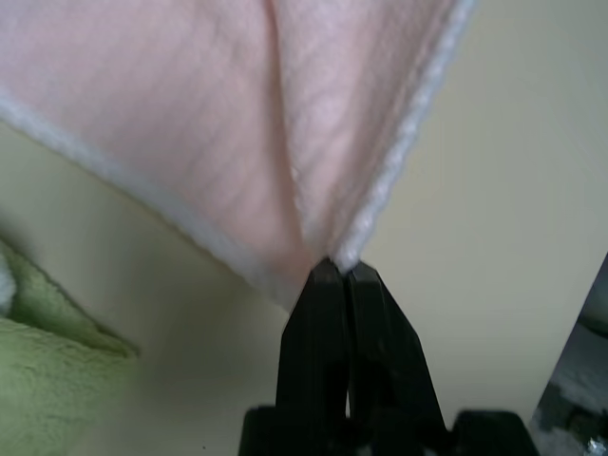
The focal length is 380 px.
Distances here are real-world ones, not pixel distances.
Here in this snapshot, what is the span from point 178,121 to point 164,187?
0.101 ft

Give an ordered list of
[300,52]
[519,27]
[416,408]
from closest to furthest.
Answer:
1. [416,408]
2. [300,52]
3. [519,27]

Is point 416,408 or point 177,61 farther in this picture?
point 177,61

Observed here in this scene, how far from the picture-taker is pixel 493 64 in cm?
20.6

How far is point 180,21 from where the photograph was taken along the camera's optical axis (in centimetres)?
16.8

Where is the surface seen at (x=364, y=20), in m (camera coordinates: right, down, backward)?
(0.024, -0.085, -0.150)

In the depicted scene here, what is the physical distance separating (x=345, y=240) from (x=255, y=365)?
4.28 inches

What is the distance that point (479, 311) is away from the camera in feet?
0.677

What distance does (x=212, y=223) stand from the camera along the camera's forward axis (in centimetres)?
15.0

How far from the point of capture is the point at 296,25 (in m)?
0.148

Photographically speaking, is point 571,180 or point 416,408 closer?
point 416,408

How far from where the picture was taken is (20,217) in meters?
0.171

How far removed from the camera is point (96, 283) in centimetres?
17.4

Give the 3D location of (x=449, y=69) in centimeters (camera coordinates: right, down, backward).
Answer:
(7.8, -8.7, -20.1)

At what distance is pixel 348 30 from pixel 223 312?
137 mm

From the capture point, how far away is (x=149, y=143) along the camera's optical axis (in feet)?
0.554

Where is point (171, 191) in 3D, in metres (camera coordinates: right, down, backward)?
(-0.056, -0.017, -0.159)

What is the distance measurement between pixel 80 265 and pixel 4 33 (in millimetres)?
109

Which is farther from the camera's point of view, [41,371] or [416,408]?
[41,371]

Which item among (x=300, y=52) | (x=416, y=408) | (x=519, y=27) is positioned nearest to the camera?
(x=416, y=408)

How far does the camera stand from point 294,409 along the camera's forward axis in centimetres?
6.1

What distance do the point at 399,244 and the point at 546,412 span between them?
12.8 centimetres

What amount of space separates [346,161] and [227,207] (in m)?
0.051
